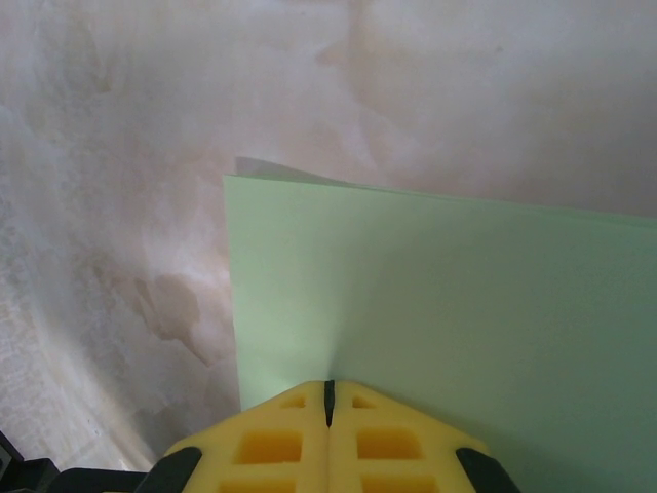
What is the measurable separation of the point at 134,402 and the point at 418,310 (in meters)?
0.148

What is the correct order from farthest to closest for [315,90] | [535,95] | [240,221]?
[240,221], [315,90], [535,95]

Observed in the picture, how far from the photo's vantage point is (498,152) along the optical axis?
0.062m

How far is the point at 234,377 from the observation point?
12.0 centimetres

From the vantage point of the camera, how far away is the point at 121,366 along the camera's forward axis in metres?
0.173

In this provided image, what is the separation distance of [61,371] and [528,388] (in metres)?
0.255

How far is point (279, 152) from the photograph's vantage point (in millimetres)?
90

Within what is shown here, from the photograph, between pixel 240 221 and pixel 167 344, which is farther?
pixel 167 344

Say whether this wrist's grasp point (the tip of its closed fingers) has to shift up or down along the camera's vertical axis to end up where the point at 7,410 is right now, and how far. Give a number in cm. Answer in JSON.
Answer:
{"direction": "down", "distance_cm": 10.8}

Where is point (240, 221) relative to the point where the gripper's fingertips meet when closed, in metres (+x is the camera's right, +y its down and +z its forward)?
(-0.023, -0.043, 0.009)

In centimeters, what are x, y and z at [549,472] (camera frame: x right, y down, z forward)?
(3.7, 3.7, 6.7)

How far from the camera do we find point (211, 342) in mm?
124

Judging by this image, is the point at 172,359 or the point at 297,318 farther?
the point at 172,359

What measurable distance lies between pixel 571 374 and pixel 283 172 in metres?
0.066

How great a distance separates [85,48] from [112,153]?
0.117 ft

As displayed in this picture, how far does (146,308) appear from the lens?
0.147 metres

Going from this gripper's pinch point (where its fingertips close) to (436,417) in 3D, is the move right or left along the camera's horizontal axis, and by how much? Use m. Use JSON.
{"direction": "right", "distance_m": 0.021}

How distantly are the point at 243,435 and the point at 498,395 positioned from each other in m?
0.045

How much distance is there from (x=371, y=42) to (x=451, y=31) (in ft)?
0.048

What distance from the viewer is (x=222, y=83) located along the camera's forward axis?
0.318ft

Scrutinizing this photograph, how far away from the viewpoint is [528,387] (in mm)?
67

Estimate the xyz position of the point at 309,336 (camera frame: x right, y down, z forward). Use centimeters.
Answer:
(-0.5, 2.0, 9.6)

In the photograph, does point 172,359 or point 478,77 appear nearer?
point 478,77

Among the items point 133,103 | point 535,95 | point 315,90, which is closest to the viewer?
point 535,95

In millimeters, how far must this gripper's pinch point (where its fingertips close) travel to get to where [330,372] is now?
7

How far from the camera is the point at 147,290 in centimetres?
14.3

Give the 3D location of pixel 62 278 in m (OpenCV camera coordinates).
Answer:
(-0.132, 0.014, 0.197)
